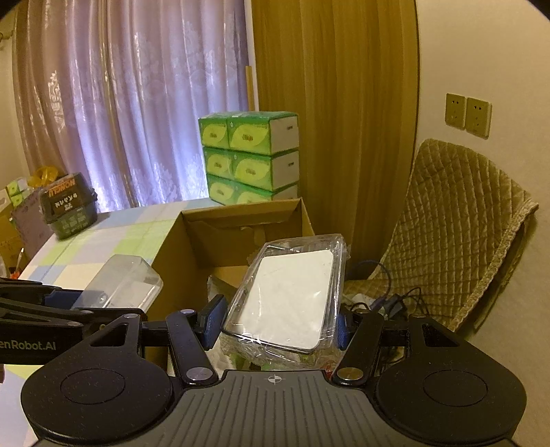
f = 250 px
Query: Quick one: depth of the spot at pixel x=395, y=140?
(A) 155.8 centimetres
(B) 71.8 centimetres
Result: B
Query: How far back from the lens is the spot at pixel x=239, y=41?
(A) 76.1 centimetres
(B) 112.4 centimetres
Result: B
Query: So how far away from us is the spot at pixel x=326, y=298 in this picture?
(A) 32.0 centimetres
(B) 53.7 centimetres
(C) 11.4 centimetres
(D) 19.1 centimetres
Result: C
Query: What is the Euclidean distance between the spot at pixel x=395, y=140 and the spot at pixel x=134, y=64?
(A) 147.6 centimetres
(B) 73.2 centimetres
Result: A
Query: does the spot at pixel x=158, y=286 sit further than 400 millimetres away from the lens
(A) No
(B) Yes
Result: A
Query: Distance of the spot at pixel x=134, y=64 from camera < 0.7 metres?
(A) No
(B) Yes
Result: A
